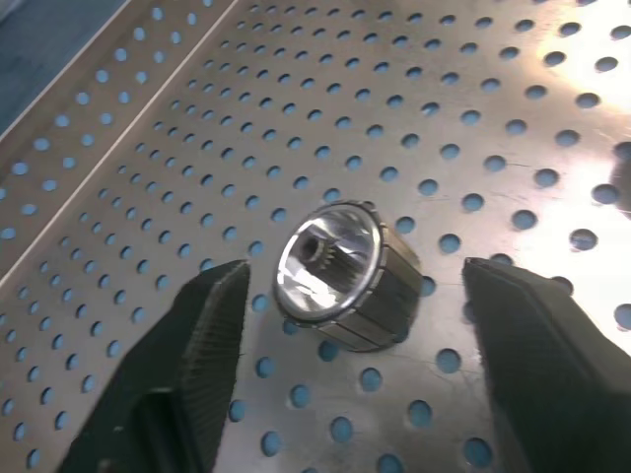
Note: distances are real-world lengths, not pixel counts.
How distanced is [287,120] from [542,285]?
12.2cm

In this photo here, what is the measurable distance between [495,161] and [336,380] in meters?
0.08

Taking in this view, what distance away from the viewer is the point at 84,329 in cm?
15.6

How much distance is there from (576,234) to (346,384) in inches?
2.97

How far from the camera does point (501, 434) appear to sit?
3.54 inches

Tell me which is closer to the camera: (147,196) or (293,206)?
(293,206)

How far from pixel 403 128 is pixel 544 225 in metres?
0.06

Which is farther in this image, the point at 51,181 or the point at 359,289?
the point at 51,181

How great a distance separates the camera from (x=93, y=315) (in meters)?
0.16

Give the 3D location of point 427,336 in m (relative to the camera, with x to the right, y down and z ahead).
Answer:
(0.032, 0.026, 0.105)

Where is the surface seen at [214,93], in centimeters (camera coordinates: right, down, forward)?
(-5.0, -7.6, 19.6)

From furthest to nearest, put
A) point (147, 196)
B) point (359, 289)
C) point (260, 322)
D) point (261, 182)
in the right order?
1. point (147, 196)
2. point (261, 182)
3. point (260, 322)
4. point (359, 289)

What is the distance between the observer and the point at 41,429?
0.14m

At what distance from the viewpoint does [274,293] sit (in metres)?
0.11

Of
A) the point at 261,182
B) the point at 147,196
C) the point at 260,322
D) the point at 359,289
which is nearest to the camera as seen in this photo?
the point at 359,289

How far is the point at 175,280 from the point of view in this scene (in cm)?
14.9

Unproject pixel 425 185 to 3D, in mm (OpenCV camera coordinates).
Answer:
(37, -18, 127)

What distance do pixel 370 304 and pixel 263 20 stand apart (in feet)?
0.60

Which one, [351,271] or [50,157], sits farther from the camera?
[50,157]

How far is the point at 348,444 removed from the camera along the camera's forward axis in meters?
0.10

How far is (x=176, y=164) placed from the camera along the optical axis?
181 millimetres

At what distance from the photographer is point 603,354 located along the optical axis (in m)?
0.06

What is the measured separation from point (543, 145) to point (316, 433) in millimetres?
110
